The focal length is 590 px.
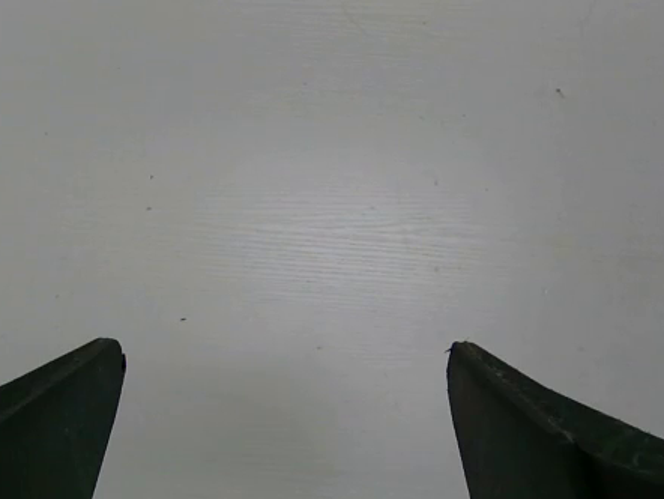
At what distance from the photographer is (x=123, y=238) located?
0.47 meters

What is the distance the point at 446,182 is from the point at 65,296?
32.5 cm

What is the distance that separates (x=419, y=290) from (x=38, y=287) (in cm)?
30.7

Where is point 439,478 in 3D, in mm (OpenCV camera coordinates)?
(83, 178, 452)

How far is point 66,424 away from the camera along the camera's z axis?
113mm

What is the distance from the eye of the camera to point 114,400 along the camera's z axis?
0.14m

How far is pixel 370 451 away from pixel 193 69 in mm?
348

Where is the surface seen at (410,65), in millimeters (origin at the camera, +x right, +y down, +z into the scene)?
(67, -158, 524)

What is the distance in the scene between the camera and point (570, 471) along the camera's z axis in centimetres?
7.9

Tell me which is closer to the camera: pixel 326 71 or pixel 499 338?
pixel 499 338

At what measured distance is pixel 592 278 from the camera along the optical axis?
496 mm

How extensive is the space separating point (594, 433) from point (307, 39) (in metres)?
0.49

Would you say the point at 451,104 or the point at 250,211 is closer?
the point at 250,211

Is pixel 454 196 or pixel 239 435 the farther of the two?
pixel 454 196

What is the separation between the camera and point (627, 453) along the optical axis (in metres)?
0.08

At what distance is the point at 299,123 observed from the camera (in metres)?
0.50

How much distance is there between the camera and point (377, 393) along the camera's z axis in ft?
1.52

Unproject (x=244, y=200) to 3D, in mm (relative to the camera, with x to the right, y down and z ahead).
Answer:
(-73, -40, 487)

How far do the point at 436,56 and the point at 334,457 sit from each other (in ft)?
1.15

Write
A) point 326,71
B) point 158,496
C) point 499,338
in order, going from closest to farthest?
point 158,496
point 499,338
point 326,71

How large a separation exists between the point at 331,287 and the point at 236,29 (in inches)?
9.43

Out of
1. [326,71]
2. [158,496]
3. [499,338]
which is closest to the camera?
[158,496]

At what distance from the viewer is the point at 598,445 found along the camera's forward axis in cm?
8.0
